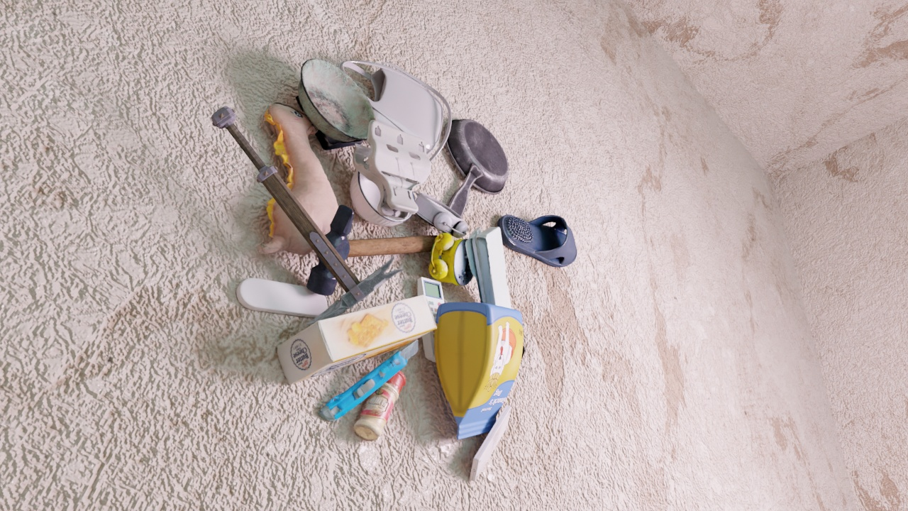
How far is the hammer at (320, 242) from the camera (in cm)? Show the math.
Edge pixels: (212, 116), (361, 300)
Actual size parallel to the image plane ≈ 31.8 cm
Apparent size = √((361 − 212)² + (300 − 116)²) = 237 px
Focal length ≈ 650 px
Distance = focal length × actual size / apparent size = 650 × 31.8 / 237 = 87.2 cm
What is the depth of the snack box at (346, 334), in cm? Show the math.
Edge pixels: (279, 362), (432, 310)
Actual size parallel to the image plane ≈ 22.5 cm
Apparent size = √((432 − 279)² + (362 − 310)²) = 162 px
Distance = focal length × actual size / apparent size = 650 × 22.5 / 162 = 90.3 cm
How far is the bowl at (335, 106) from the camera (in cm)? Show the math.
Edge pixels: (300, 70), (367, 136)
Actual size parallel to the image plane ≈ 15.5 cm
Apparent size = √((367 − 300)² + (136 − 70)²) = 94 px
Distance = focal length × actual size / apparent size = 650 × 15.5 / 94 = 107.2 cm
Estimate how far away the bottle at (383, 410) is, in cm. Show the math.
Edge pixels: (399, 371), (367, 440)
Actual size parallel to the image plane ≈ 10.8 cm
Apparent size = √((399 − 367)² + (440 − 371)²) = 76 px
Distance = focal length × actual size / apparent size = 650 × 10.8 / 76 = 92.4 cm
